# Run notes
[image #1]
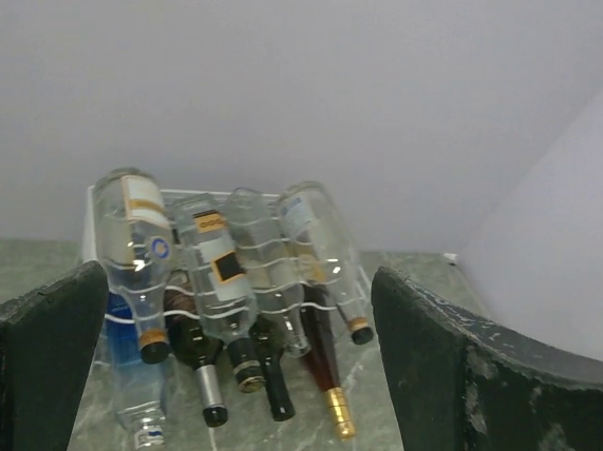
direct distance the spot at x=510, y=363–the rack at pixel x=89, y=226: 56.1 centimetres.
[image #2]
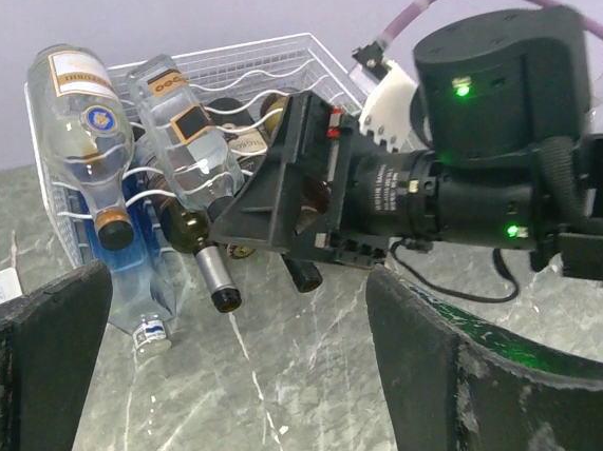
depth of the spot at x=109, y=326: 47.2 centimetres.
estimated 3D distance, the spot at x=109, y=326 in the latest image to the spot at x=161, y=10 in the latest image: 38.4 centimetres.
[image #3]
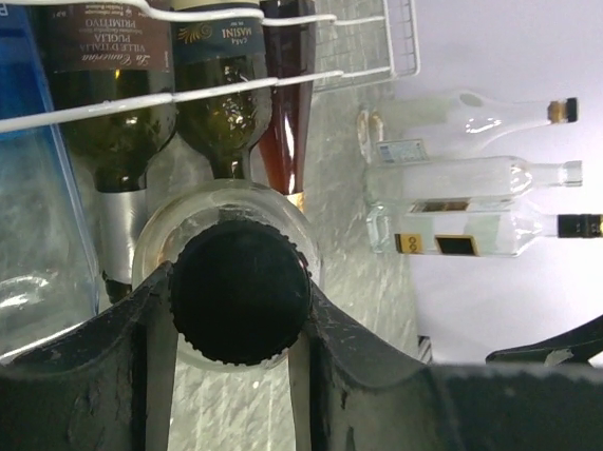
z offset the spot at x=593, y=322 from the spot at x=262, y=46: 12.0 centimetres.
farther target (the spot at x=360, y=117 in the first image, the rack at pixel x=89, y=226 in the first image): The spot at x=360, y=117 in the first image.
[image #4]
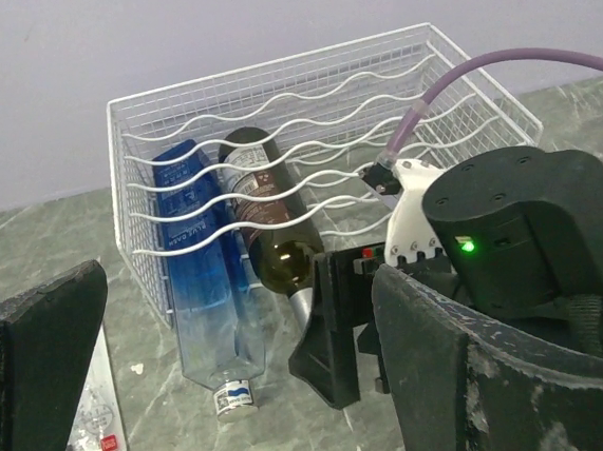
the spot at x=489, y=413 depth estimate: 8.1 centimetres.
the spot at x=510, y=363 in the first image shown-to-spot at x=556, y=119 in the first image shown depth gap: 78.5 centimetres.
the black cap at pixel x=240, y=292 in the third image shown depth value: 11.7 centimetres.
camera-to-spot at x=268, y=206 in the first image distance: 69.8 centimetres.
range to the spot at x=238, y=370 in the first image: 47.6 centimetres.
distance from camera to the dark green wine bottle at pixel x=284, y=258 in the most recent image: 42.9 centimetres.
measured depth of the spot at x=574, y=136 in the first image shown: 86.8 centimetres.
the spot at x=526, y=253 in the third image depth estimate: 80.7 centimetres.
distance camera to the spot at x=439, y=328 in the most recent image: 10.0 centimetres.
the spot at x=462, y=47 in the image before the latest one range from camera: 76.2 centimetres.
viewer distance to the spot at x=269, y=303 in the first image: 58.5 centimetres.
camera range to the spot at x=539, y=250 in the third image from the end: 24.3 centimetres.
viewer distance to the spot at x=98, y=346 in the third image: 7.6 centimetres.
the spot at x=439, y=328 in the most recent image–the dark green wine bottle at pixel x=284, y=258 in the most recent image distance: 33.2 centimetres.
